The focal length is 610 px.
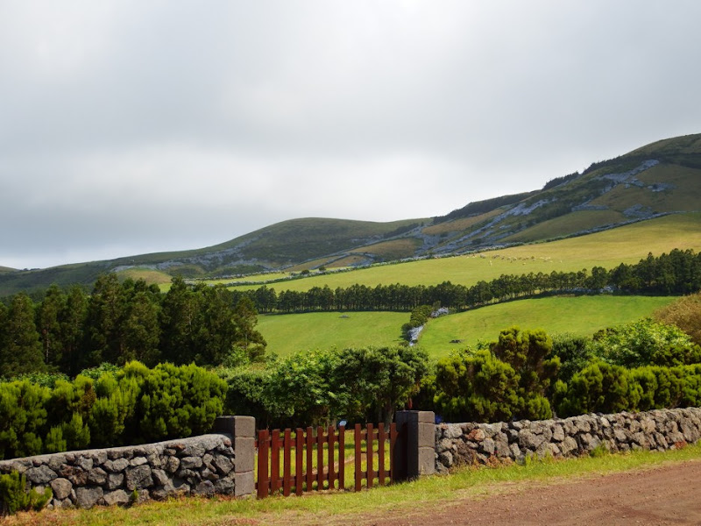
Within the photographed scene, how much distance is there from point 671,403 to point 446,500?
12666 millimetres

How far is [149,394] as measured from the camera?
12.8 metres

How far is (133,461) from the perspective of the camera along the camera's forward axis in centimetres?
1190

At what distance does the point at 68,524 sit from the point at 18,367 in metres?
48.4

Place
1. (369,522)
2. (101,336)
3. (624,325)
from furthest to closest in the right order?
(101,336) > (624,325) > (369,522)

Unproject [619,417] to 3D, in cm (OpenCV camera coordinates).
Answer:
(806, 463, 1833)

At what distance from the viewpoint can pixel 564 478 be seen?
1450 centimetres

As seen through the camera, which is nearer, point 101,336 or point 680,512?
point 680,512

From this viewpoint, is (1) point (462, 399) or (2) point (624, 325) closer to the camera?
(1) point (462, 399)

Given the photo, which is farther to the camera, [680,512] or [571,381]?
[571,381]

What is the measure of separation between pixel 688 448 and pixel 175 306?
51.1 meters

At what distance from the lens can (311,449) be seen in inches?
517

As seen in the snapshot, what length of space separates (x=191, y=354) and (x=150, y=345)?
402 centimetres

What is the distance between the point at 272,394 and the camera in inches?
1216

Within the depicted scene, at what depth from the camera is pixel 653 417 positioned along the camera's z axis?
19203 mm

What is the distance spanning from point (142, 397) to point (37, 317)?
173ft

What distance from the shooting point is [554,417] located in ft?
60.5

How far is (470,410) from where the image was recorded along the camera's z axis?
1702 centimetres

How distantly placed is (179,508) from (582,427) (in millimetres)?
11452

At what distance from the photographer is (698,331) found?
143 feet

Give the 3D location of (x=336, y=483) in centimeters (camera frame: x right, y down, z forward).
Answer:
(-33, 529, 1469)

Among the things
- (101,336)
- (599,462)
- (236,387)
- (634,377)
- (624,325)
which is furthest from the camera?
(101,336)

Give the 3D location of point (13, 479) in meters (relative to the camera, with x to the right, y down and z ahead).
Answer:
(-5.88, 3.78, 10.69)
